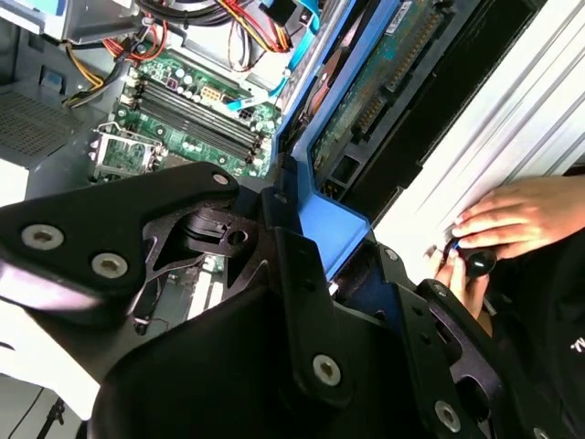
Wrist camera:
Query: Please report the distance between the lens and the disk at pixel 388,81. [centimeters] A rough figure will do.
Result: 12 centimeters
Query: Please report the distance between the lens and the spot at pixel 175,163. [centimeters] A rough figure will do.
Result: 42 centimeters
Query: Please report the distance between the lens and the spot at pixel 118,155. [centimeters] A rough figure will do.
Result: 42 centimeters
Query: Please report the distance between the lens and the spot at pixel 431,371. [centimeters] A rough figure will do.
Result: 8 centimeters
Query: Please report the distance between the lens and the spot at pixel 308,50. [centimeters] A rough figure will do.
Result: 29 centimeters
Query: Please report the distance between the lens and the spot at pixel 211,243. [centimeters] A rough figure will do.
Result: 11 centimeters
